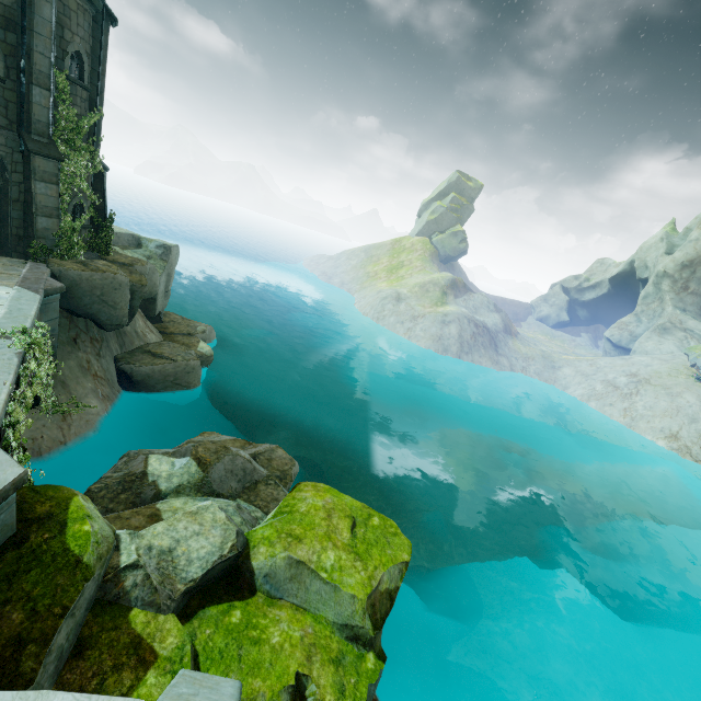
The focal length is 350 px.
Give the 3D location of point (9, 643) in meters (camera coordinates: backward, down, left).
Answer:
(-4.33, 3.62, 4.21)

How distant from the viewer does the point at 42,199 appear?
12.8m

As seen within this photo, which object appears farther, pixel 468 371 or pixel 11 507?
pixel 468 371

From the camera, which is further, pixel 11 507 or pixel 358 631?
pixel 358 631

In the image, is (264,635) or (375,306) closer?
(264,635)

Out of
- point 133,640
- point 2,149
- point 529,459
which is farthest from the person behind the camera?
point 529,459

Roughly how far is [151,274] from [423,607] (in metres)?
19.7

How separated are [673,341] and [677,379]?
858 cm

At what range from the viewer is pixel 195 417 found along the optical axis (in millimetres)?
19391

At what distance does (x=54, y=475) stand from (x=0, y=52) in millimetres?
13667

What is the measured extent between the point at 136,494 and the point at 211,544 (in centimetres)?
349

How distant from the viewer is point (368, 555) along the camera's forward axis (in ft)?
27.1

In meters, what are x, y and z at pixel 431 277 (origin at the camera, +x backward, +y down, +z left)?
(-50.78, -10.55, -11.66)

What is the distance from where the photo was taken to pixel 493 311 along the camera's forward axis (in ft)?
163

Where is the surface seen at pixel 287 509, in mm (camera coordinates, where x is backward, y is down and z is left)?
(-9078, 4128, 1631)

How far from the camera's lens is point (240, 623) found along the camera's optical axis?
6.59 m

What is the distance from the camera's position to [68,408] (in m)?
12.5

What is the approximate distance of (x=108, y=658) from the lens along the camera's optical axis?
16.6ft

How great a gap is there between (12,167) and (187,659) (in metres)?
16.0

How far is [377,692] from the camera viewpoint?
847 centimetres

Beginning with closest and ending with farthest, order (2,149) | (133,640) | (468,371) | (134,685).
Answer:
(134,685) < (133,640) < (2,149) < (468,371)

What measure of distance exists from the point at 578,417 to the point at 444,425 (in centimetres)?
1656

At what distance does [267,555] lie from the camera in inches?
303
